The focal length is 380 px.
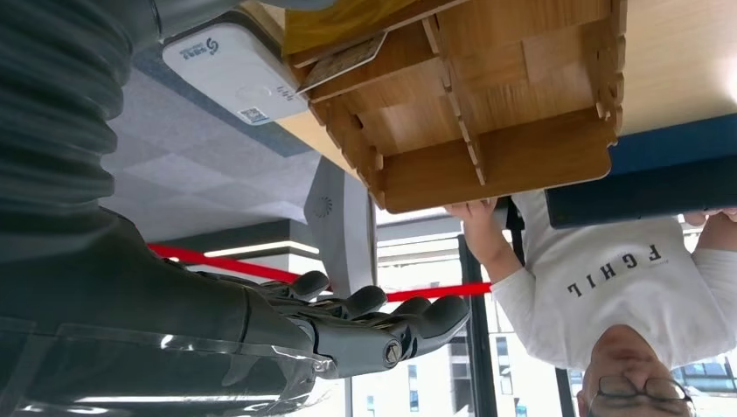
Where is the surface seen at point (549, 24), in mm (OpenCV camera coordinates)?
(113, -114, 234)

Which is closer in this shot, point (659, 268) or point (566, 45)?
point (566, 45)

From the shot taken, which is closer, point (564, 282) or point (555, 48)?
point (555, 48)

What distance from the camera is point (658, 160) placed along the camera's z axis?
0.524 m

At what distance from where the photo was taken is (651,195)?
49.0 cm

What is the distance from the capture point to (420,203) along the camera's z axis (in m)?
0.354

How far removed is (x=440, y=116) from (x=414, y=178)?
0.207 ft

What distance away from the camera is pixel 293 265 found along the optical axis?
3058 mm

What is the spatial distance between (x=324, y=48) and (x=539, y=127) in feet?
0.631

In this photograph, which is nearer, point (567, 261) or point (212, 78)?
point (212, 78)

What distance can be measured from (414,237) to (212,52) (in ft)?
13.473

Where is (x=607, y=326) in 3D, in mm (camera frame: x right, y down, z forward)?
(518, 256, 808)

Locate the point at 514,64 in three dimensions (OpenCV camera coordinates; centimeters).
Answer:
(10.7, -10.5, 27.5)

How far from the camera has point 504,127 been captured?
33.6 cm

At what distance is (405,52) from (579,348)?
0.842 m

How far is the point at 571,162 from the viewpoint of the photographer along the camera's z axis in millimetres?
302

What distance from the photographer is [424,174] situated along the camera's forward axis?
359mm

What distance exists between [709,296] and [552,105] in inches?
29.34

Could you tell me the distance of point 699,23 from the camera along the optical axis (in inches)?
13.14

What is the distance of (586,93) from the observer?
0.981ft

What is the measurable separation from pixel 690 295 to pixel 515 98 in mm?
750
